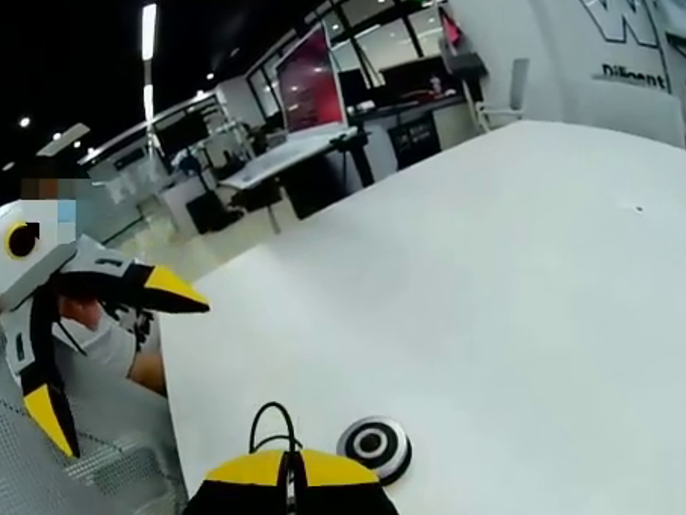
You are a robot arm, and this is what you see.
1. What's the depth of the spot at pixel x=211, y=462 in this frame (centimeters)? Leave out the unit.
18.5
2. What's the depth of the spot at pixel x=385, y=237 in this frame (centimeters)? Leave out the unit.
42.2
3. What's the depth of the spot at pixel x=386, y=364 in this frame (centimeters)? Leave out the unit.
23.4
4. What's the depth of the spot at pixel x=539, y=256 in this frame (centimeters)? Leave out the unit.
28.9
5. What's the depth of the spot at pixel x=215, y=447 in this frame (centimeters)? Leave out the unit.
19.8
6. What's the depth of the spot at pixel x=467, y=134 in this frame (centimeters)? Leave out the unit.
197.4
